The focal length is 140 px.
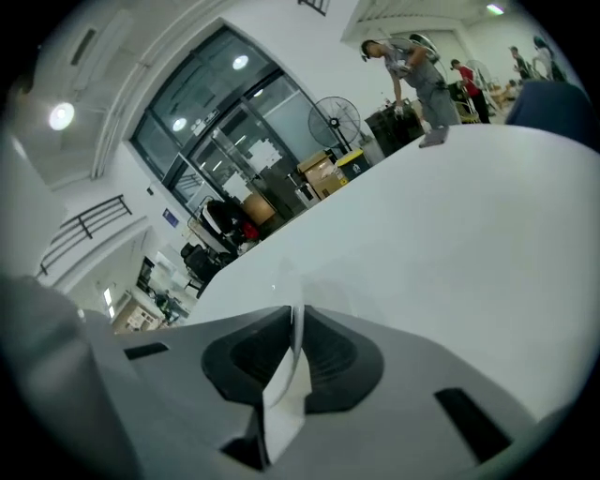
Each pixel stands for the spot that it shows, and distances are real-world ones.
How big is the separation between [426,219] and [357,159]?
1.929m

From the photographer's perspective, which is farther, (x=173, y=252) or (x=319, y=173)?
(x=173, y=252)

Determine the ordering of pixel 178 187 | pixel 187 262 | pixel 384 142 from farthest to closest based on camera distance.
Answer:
pixel 178 187, pixel 187 262, pixel 384 142

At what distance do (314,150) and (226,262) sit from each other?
9.215 feet

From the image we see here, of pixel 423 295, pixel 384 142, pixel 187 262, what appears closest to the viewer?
pixel 423 295

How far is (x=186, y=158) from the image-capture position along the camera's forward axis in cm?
226.0

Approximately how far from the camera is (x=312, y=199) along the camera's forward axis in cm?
212.9

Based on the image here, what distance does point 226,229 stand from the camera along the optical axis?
246.3 centimetres

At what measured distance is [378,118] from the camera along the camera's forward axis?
147.6 centimetres

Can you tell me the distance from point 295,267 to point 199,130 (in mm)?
3381

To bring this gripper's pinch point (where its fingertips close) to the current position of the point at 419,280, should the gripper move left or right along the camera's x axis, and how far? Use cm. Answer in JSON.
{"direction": "right", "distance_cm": 13.4}

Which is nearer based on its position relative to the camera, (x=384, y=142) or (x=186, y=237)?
(x=384, y=142)

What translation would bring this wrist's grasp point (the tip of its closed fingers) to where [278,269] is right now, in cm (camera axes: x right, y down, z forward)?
(-4.2, 2.0, 21.5)

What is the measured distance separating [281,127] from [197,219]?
2663 mm

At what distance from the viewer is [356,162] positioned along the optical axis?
1707 millimetres

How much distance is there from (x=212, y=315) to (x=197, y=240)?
10.808ft

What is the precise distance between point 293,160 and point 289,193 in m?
0.657

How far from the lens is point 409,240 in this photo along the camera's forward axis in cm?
16.3

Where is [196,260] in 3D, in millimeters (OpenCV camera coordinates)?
(-1800, 387, 2139)

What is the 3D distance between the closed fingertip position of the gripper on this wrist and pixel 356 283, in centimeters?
10.7

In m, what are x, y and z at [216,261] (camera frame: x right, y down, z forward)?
(-1.925, 0.533, 2.967)

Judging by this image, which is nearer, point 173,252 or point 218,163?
point 218,163

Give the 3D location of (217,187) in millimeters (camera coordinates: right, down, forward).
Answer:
(-1764, -1086, 2681)

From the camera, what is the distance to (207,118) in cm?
193.2

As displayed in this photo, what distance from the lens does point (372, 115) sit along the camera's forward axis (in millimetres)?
1533

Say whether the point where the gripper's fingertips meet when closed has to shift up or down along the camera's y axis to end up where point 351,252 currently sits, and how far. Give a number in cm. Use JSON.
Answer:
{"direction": "up", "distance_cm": 2.9}

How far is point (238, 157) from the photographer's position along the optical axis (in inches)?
95.76
